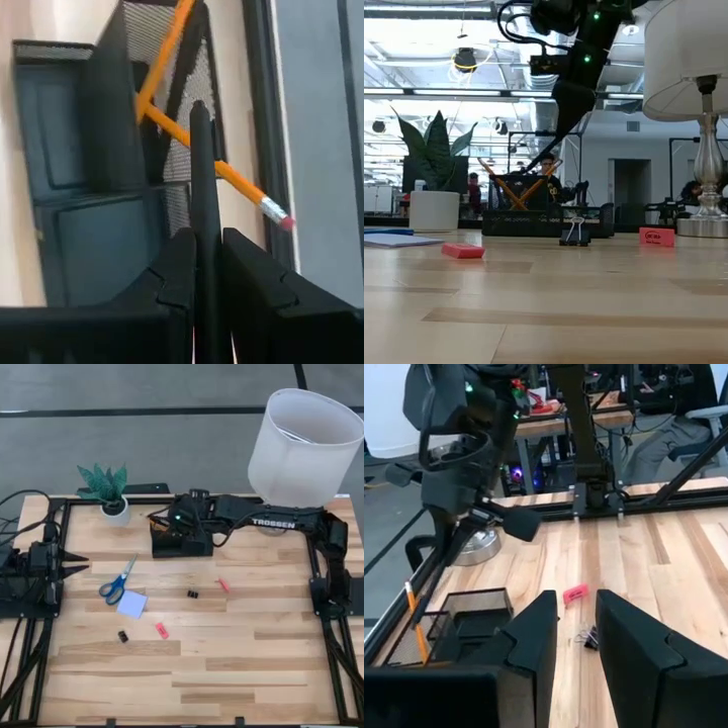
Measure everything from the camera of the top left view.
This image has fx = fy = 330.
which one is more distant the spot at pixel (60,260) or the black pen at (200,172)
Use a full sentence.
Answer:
Seen from the camera, of the spot at pixel (60,260) and the black pen at (200,172) the further one is the spot at pixel (60,260).
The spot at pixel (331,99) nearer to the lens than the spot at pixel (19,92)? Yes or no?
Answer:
no
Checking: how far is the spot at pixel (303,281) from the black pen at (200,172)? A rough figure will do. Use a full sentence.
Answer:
The real-world distance between the spot at pixel (303,281) and the black pen at (200,172) is approximately 6cm.
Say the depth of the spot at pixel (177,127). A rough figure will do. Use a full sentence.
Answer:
Relative to the camera, the spot at pixel (177,127) sits at a depth of 21cm.
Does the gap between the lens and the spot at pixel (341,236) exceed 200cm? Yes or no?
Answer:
no
